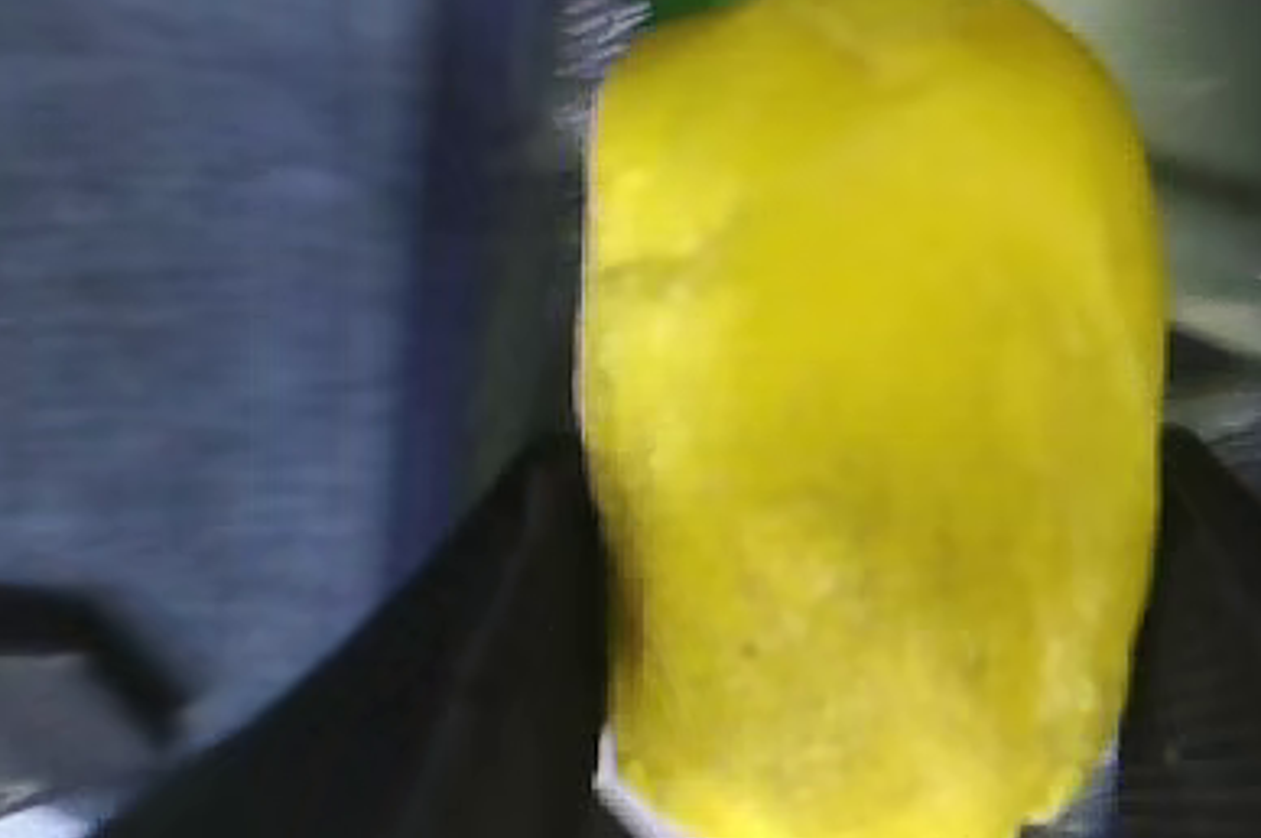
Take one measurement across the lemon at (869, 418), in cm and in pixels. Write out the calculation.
Actual size ≈ 3.7 cm
Edges: (580, 405), (1158, 432)
Size in the image = √((1158 - 580)² + (432 - 405)²) = 579 px
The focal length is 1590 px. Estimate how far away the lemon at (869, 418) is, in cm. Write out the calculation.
Distance from the camera = focal length · actual size / size in the image = 1590 · 3.7 / 579 = 10.2 cm
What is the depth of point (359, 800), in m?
0.073
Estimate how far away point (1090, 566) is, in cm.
10.1
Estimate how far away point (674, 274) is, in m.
0.096
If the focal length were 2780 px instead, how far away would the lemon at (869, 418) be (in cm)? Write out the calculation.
Distance from the camera = focal length · actual size / size in the image = 2780 · 3.7 / 579 = 17.8 cm
